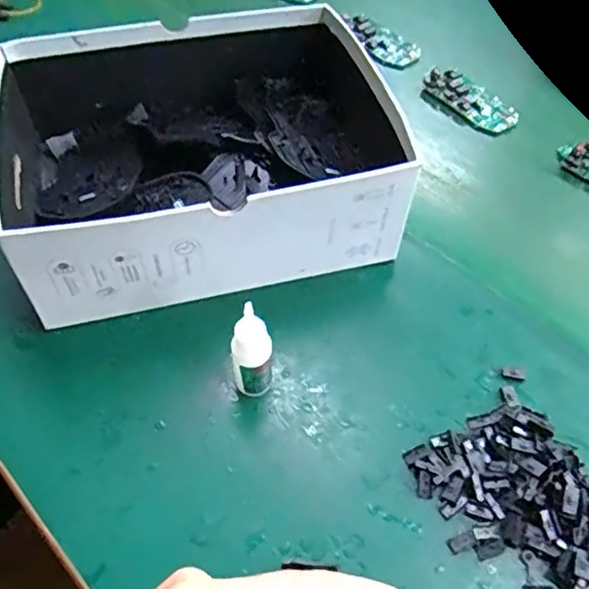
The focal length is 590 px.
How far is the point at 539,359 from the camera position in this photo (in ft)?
1.203

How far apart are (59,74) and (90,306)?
0.619ft

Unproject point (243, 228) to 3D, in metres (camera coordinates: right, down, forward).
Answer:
(-0.029, -0.038, 0.339)

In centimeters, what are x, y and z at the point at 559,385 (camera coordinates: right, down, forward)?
(16.0, 5.5, 35.5)

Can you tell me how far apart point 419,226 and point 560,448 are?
0.602 feet

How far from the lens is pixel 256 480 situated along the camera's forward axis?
317 mm

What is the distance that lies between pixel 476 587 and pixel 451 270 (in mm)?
204

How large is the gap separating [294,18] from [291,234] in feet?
0.637

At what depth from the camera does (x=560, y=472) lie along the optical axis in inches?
12.20

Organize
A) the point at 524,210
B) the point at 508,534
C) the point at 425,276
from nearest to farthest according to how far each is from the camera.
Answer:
the point at 508,534
the point at 425,276
the point at 524,210

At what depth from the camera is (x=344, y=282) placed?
15.85 inches

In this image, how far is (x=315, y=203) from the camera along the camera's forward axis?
1.112 ft

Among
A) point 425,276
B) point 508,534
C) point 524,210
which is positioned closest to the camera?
point 508,534

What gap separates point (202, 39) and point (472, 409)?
1.070ft

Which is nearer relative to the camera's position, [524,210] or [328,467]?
[328,467]

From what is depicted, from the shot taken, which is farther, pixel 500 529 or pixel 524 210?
pixel 524 210

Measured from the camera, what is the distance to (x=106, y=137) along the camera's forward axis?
0.456 meters

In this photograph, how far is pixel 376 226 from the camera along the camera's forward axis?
37.7cm

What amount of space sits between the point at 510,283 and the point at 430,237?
64 mm

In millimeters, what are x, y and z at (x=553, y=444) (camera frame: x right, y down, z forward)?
(142, 82, 322)

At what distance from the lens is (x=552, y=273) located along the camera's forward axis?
0.421 metres

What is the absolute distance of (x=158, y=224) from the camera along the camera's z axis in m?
0.318

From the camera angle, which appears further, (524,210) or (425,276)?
(524,210)
